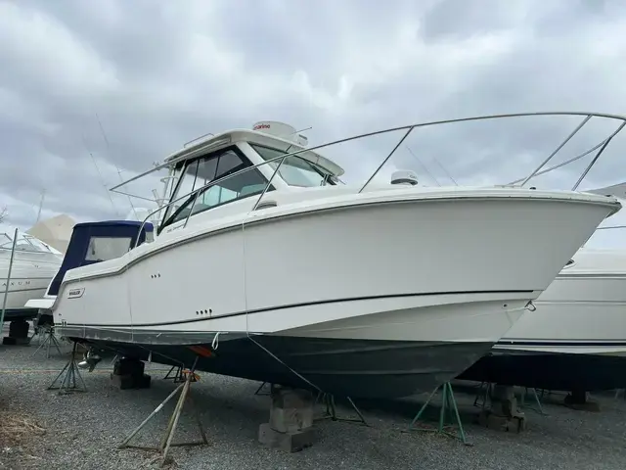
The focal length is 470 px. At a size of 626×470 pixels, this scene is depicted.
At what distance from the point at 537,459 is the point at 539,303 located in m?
1.79

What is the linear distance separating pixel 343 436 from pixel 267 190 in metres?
2.79

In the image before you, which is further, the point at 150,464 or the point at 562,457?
the point at 562,457

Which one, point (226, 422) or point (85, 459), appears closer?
point (85, 459)

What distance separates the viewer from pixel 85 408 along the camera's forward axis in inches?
227

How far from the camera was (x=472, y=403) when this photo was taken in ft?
24.7

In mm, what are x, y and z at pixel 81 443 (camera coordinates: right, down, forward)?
(-2175, 1954, 4430)

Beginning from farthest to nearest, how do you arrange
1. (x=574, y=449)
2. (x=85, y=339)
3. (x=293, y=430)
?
(x=85, y=339) → (x=574, y=449) → (x=293, y=430)

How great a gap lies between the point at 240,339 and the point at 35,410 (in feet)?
11.1

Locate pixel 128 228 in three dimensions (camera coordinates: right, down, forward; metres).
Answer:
(-3.74, -0.13, 9.55)

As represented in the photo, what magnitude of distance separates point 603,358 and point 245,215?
462 cm

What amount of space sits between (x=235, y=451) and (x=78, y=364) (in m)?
4.45

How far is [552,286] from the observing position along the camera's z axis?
5594 mm

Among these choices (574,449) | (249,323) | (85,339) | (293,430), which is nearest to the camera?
(249,323)

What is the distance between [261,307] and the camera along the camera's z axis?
3.65m

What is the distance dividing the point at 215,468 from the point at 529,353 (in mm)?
3939

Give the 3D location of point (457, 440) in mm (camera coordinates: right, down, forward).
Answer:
(1599, 2272, 5223)

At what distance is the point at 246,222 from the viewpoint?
12.2 feet

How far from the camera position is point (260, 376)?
14.2ft

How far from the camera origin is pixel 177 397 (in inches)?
260

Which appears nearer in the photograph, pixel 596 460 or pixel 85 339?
pixel 596 460

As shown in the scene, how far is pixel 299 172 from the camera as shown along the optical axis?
4.74 metres

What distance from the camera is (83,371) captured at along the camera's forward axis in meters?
8.48
